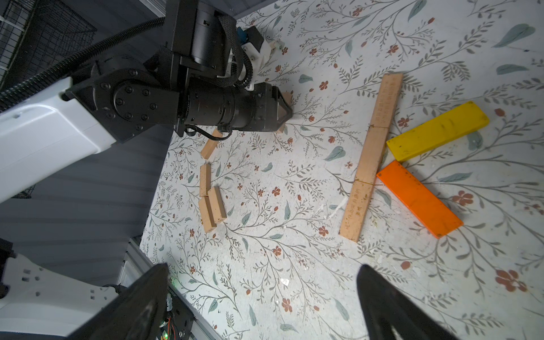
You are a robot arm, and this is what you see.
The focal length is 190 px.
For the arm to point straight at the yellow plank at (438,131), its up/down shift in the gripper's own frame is 0.022 metres up.
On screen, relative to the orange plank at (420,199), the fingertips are lower.
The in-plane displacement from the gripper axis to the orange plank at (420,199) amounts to 0.181 metres right and 0.043 metres down.
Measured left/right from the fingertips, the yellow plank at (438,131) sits 0.207 metres right.
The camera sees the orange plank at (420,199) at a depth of 0.222 metres.
